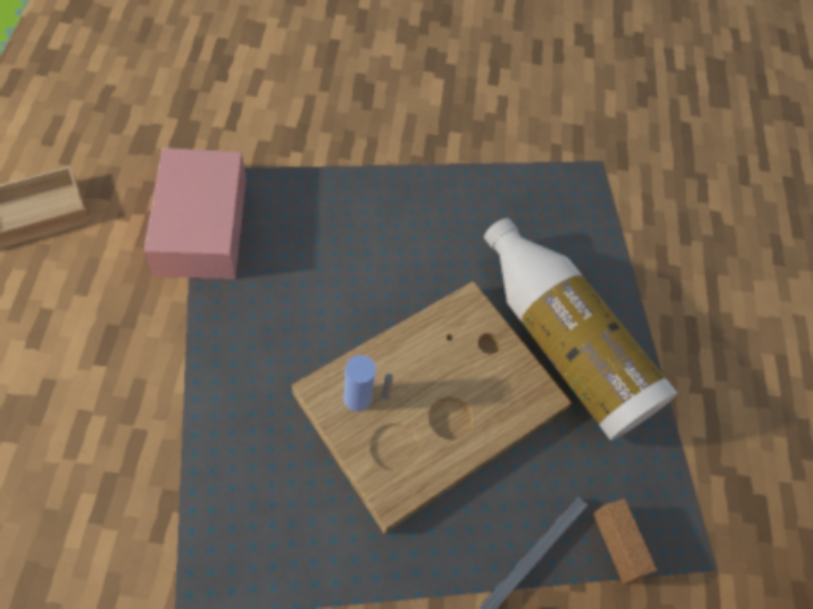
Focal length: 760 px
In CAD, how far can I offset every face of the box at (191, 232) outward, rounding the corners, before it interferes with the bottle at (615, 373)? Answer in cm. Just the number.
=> 23.4
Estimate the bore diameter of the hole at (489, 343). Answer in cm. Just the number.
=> 2.1
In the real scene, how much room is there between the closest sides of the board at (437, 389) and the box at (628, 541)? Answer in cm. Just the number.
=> 8.3
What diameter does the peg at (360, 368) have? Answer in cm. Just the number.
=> 2.3
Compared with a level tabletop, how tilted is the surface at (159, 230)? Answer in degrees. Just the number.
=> 0
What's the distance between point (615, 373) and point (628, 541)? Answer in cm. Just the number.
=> 13.4
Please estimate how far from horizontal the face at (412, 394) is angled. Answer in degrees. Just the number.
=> 0
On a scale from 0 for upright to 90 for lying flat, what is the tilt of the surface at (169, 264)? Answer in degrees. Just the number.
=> 0
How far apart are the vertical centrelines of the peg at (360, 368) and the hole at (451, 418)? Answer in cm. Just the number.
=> 8.1
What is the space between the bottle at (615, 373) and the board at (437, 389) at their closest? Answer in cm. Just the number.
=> 0.8
